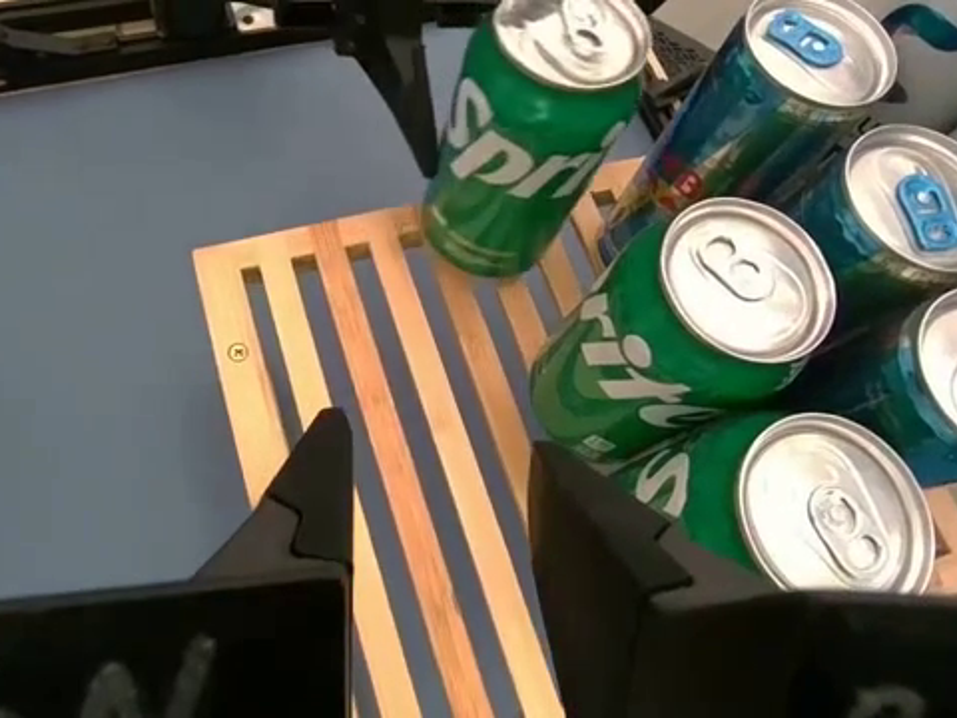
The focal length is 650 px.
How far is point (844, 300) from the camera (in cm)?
19.7
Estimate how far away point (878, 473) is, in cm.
17.0
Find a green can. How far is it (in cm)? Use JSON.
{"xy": [533, 130], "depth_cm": 21.5}
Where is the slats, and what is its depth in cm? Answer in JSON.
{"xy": [361, 399], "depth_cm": 29.2}
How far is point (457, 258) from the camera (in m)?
0.290
